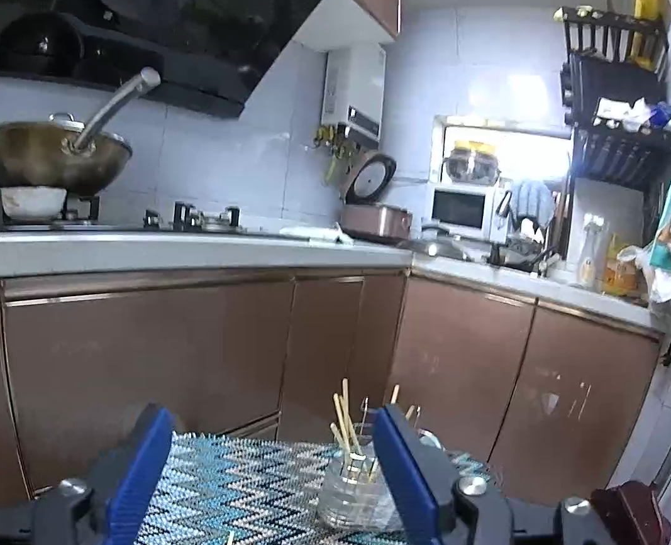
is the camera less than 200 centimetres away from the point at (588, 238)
yes
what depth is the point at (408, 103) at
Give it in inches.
73.9 inches
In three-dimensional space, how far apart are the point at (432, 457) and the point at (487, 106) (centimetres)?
194.4 centimetres
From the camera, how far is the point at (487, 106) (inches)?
65.9 inches
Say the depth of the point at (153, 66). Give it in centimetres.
86.9 centimetres
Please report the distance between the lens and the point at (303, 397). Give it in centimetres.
92.5 centimetres
